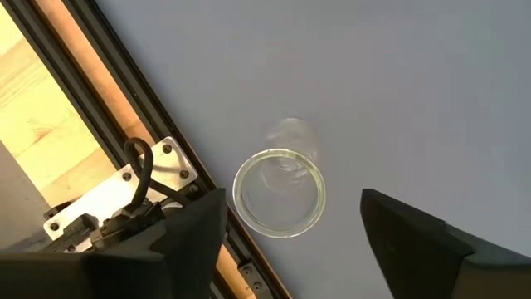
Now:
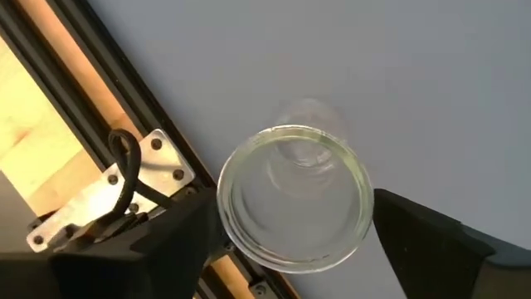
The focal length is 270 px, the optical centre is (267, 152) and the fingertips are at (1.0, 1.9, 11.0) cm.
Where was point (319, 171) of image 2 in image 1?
[296, 175]
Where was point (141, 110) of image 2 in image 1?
[155, 120]
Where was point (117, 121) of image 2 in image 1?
[131, 127]
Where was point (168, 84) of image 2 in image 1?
[178, 99]
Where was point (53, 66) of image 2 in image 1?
[77, 75]
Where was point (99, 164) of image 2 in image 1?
[114, 162]
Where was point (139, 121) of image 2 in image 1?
[153, 129]
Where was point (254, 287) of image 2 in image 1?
[242, 268]
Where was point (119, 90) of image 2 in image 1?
[136, 102]
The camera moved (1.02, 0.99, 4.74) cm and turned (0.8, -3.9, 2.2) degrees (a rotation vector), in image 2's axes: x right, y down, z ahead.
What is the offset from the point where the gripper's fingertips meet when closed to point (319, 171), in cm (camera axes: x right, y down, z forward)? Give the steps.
Same point in image 1: (296, 175)
Lens distortion: small
Corrected for the turn = (296, 175) rotated by (-0.8, 3.9, -2.2) degrees = (316, 178)
Parallax in y = 178 - 171 = 7 px, too small to triangulate
Estimated depth ≈ 12.1 cm
Right of the camera = (x - centre x) * depth / focal length = (319 - 267) * 12.1 / 270 = 2.3 cm
Down from the camera = (y - centre y) * depth / focal length = (171 - 152) * 12.1 / 270 = 0.9 cm
From the fingertips = (right, down, depth) - fingertips = (2.3, 0.9, 12.1) - (1.0, 1.9, 11.0) = (1.3, -1.0, 1.1) cm
Between the fingers? maybe
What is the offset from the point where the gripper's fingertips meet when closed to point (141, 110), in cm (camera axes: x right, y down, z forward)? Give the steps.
Same point in image 1: (155, 120)
Lens distortion: small
Corrected for the turn = (155, 120) rotated by (-0.8, 3.9, -2.2) degrees = (175, 128)
Parallax in x = 175 - 141 = 34 px
Pixels from centre = 175 - 267 = -92 px
Depth = (focal length * move right - pixels from centre * move ahead) / parallax = (270 * 1.02 - (-92) * 4.74) / 34 = (275.4 - (-436.08)) / 34 = 711.48 / 34 = 20.9 cm
Right of the camera ≈ -9.9 cm
Down from the camera ≈ -3.3 cm
From the fingertips = (right, down, depth) - fingertips = (-9.9, -3.3, 20.9) - (1.0, 1.9, 11.0) = (-10.9, -5.2, 9.9) cm
Between the fingers? no
